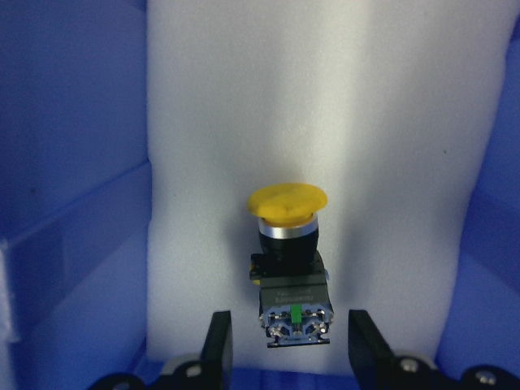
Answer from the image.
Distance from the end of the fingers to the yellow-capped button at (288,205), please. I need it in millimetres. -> Close to 55 millimetres.
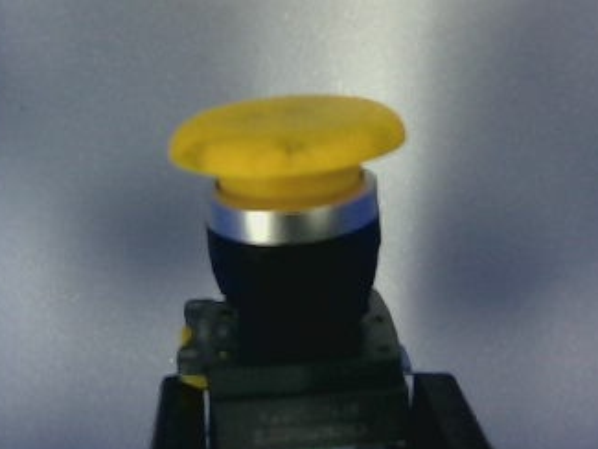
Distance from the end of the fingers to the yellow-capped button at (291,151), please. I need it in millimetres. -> Close to 54 millimetres.
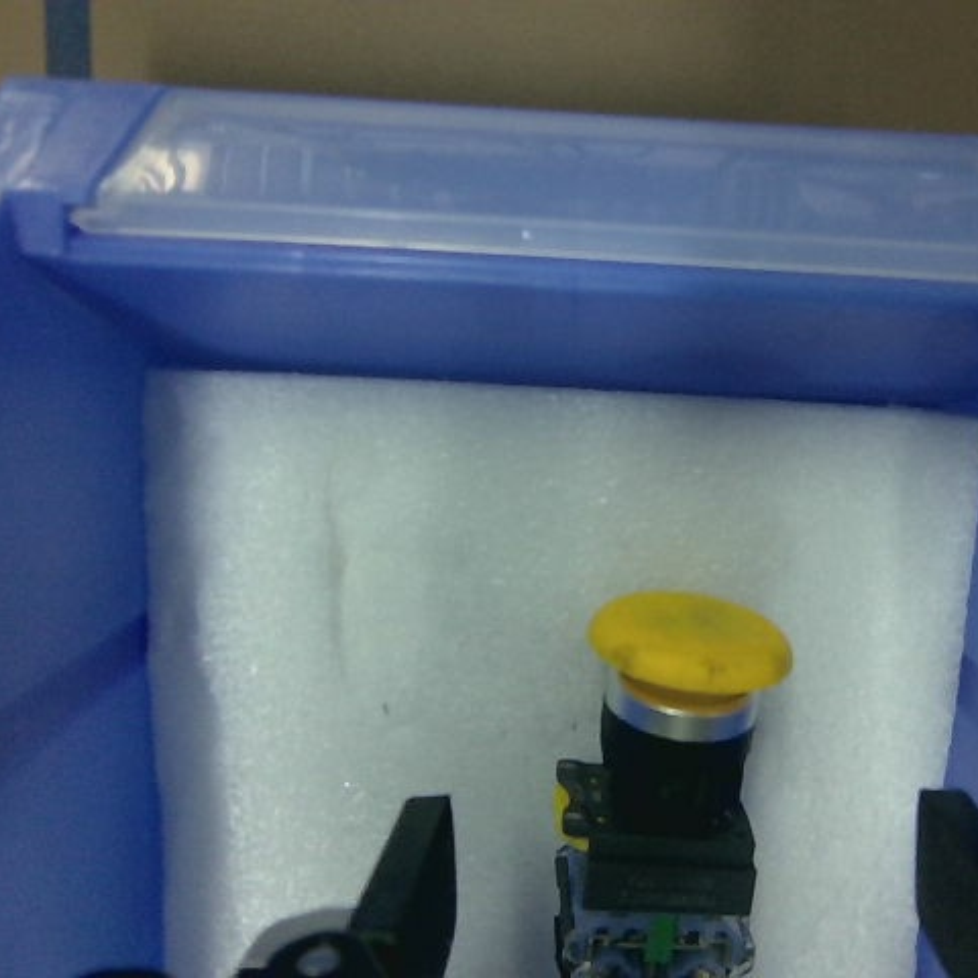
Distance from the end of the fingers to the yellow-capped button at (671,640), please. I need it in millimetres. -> Close to 32 millimetres.
